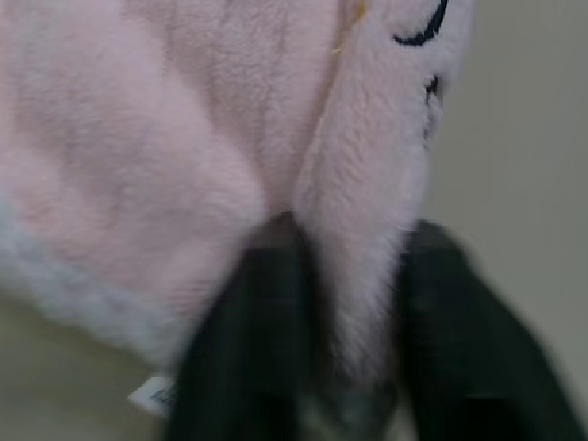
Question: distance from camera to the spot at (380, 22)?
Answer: 3.4 in

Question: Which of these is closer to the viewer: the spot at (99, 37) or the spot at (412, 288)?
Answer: the spot at (412, 288)

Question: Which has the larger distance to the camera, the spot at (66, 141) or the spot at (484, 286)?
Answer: the spot at (66, 141)

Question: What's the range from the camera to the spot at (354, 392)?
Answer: 3.1 in

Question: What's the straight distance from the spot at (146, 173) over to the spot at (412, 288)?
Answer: 2.0 in

